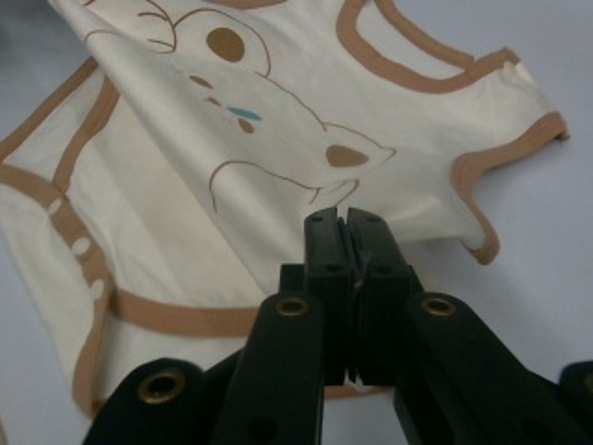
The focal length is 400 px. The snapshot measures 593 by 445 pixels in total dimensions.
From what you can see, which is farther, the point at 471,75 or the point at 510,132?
the point at 471,75

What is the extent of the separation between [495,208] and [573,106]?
3.54 inches

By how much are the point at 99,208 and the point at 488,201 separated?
193 mm

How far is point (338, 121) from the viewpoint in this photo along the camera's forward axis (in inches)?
8.88

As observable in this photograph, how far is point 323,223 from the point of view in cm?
10.1

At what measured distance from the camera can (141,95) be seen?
169 millimetres

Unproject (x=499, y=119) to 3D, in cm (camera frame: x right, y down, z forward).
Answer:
(11.2, -5.7, 22.0)

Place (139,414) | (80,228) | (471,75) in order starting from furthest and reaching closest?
(471,75) → (80,228) → (139,414)

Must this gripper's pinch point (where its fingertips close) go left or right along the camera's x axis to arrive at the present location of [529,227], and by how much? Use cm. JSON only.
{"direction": "right", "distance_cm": 9.8}

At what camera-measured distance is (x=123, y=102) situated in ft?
0.801

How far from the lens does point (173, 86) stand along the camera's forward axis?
0.579 ft

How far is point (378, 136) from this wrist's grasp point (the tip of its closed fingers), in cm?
12.3

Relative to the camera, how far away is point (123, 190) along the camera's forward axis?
0.211 metres

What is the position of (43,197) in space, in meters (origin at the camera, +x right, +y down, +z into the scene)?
(-0.131, -0.013, 0.209)

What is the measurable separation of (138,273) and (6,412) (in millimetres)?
72

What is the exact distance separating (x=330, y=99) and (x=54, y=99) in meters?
0.171

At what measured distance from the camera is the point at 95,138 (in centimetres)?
23.0

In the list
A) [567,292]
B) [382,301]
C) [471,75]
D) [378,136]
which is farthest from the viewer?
[471,75]

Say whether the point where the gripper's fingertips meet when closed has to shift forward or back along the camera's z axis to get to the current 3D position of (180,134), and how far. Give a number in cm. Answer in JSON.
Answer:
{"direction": "forward", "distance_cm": 5.1}

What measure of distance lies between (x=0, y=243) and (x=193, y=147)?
4.73 inches

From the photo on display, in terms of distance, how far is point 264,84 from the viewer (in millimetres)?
238

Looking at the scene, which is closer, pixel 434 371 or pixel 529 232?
pixel 434 371

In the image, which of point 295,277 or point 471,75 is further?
point 471,75

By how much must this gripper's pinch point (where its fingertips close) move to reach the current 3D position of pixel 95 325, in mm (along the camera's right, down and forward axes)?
(-95, 37, 58)

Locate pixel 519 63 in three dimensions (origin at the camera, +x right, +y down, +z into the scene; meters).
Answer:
(0.136, -0.097, 0.242)

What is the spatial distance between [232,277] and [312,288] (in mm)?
109

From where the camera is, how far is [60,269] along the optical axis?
187 millimetres
